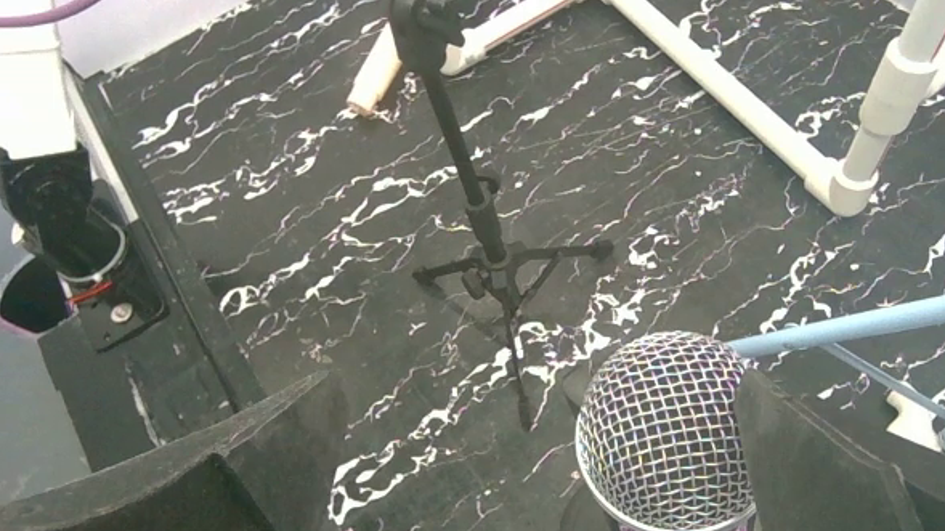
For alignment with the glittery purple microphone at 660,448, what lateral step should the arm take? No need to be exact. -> Maybe 3 centimetres right.
